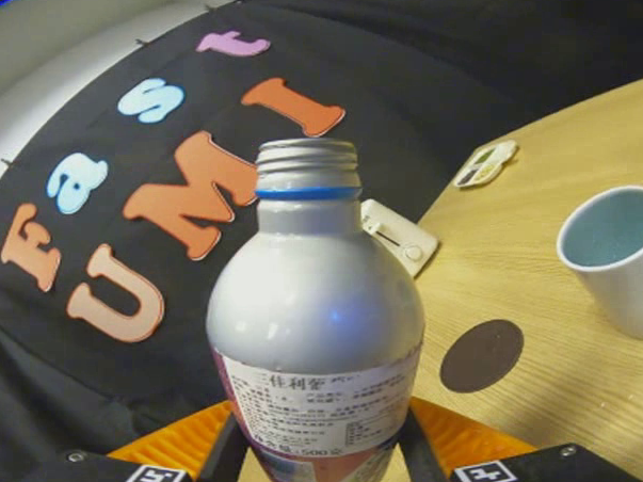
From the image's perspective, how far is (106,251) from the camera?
72.1cm

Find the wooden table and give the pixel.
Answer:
[612, 394]

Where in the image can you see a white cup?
(633, 260)

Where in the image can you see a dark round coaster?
[481,355]

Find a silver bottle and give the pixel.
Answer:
[314,307]

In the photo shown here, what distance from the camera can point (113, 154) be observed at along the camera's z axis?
2.360 ft

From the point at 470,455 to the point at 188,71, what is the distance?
92.4cm

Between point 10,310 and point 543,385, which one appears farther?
point 10,310

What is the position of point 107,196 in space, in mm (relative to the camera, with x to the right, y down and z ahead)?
(-508, -136, 720)

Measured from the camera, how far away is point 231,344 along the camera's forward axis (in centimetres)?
8.2

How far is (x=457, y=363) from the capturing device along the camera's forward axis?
0.260 metres

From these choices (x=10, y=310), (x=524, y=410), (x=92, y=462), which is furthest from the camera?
(x=10, y=310)

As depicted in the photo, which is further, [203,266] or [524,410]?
[203,266]

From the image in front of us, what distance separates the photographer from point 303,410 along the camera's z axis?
0.080 m

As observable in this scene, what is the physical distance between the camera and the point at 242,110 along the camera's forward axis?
28.45 inches

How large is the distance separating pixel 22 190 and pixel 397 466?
3.525 ft

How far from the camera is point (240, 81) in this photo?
2.353ft

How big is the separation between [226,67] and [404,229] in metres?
0.614

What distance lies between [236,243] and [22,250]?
62.6cm

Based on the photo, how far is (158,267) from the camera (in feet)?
2.416

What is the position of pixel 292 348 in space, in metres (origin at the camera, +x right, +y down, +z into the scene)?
(-0.006, 0.028, 0.076)
